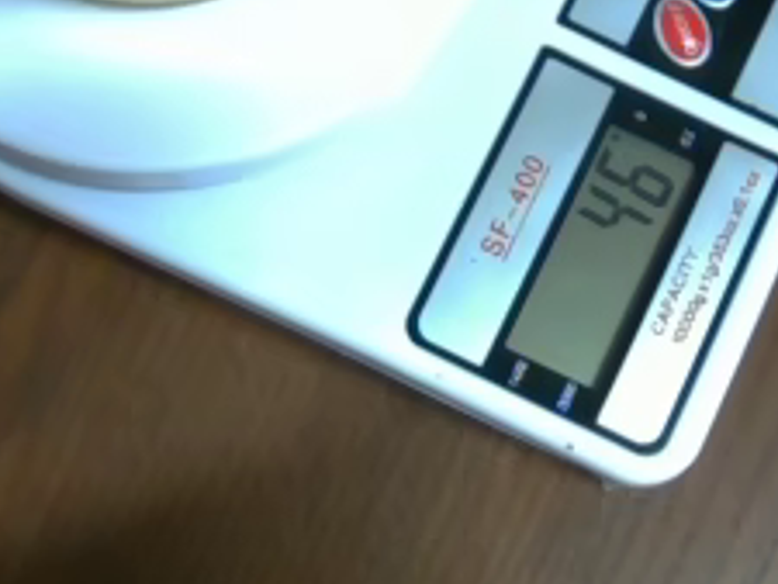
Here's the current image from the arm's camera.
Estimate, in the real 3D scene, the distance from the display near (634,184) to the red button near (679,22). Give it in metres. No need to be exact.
0.04 m
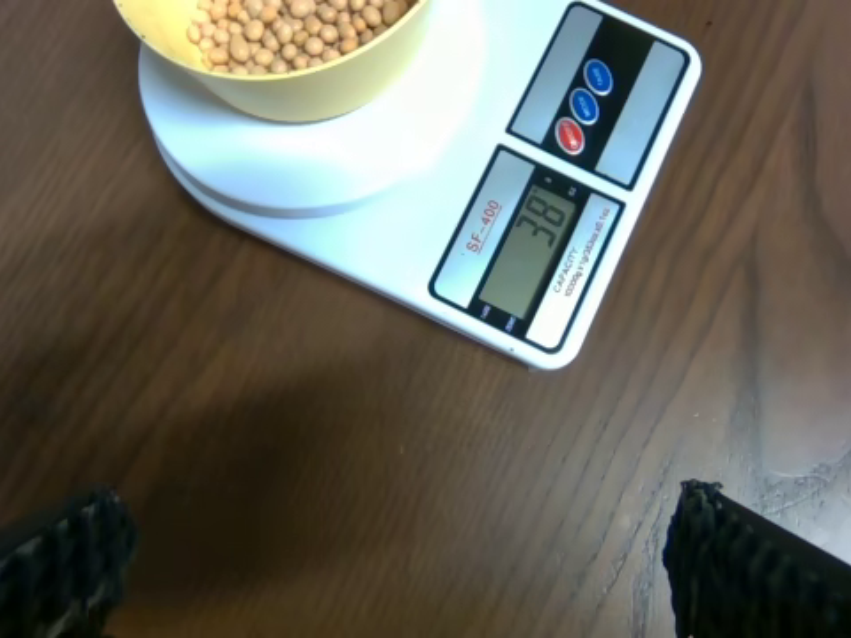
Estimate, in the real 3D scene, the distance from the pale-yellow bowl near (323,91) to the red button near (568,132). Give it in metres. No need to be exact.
0.10 m
